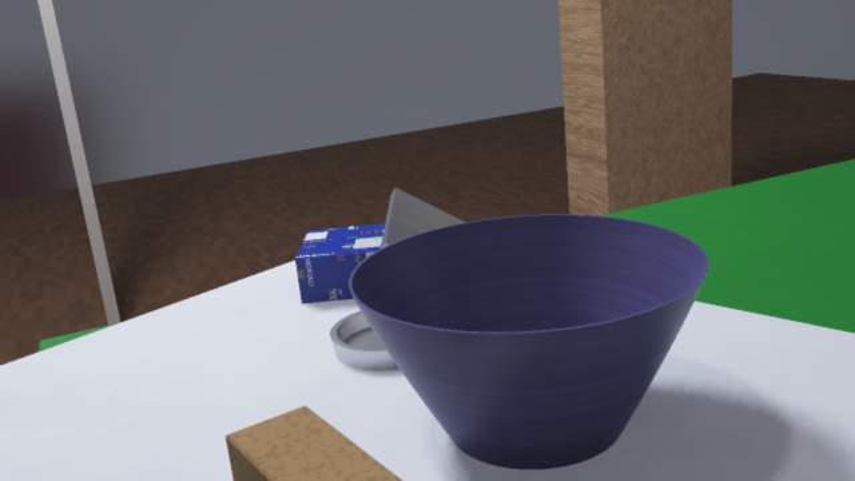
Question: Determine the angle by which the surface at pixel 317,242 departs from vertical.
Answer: About 90 degrees.

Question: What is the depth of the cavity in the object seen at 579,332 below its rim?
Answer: About 8 cm.

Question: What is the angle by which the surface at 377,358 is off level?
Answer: About 84 degrees.

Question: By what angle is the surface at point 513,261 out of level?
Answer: About 65 degrees.

